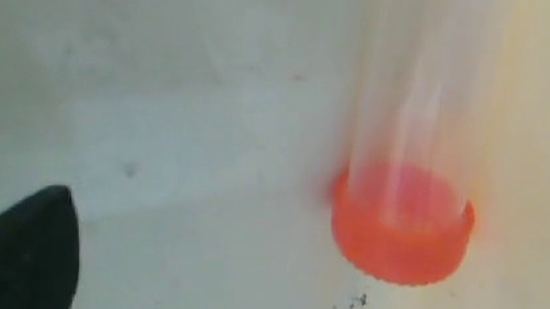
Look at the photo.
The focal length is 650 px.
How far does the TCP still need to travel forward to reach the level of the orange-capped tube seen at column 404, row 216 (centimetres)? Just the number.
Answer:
3.0
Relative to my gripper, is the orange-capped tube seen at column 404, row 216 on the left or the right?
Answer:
right
